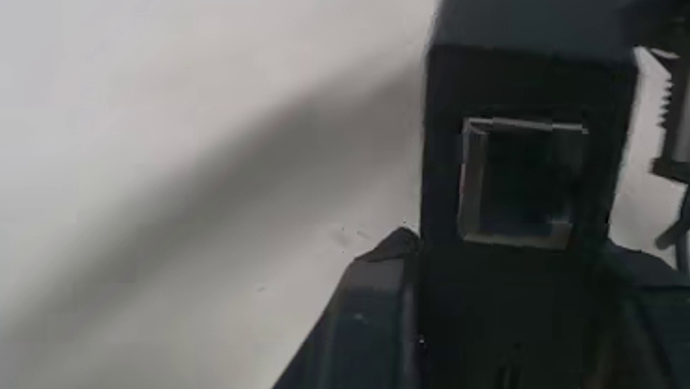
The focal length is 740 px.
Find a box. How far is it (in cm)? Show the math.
Position in the image: (517, 214)
Opposite edges: (423, 188), (613, 195)
Size in the image = √((613 - 423)² + (195 - 188)²) = 190 px
Real size ≈ 2.0 cm
Distance from the camera = focal length × real size / size in the image = 740 × 2.0 / 190 = 7.8 cm
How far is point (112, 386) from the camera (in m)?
0.164
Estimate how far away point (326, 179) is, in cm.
25.4
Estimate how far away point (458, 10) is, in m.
0.079
